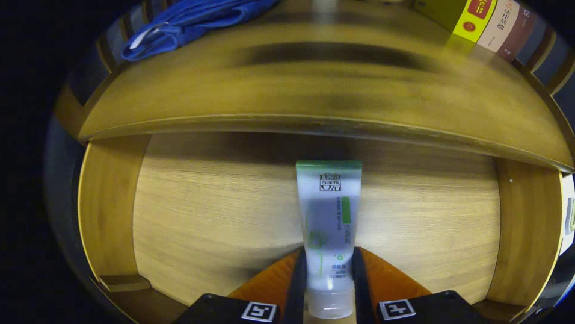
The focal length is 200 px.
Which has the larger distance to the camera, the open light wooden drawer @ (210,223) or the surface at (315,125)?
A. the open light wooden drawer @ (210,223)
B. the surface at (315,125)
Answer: A
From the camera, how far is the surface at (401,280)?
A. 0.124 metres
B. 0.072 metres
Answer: B
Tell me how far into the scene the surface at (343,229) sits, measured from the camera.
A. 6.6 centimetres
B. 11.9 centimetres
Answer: B
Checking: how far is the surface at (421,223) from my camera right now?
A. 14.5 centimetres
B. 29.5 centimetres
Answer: A
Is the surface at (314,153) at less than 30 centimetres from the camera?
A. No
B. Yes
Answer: B
